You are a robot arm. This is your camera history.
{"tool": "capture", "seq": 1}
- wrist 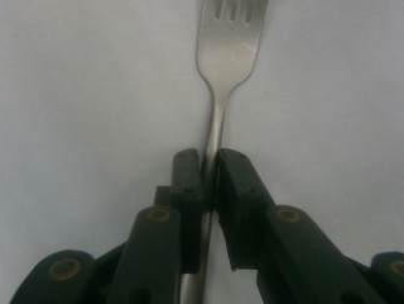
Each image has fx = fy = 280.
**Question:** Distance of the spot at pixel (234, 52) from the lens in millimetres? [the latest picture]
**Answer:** 108mm

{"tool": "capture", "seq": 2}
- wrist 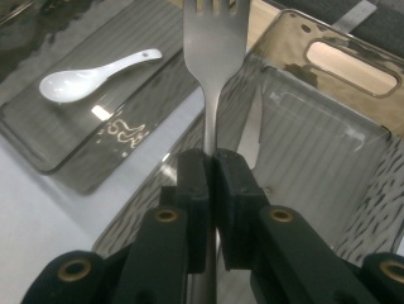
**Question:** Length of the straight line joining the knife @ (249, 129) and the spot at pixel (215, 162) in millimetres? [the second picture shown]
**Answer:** 206mm

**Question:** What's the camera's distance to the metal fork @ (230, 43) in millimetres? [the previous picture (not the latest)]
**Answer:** 107mm

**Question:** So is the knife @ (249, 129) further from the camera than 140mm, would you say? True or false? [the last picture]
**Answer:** true

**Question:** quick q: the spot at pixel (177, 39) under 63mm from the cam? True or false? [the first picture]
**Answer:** false

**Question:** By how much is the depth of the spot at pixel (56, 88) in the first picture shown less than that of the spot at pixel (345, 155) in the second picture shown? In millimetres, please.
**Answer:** 178mm

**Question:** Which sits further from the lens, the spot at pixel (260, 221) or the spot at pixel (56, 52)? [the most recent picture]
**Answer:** the spot at pixel (56, 52)

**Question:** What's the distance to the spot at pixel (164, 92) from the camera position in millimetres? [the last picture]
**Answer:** 251mm

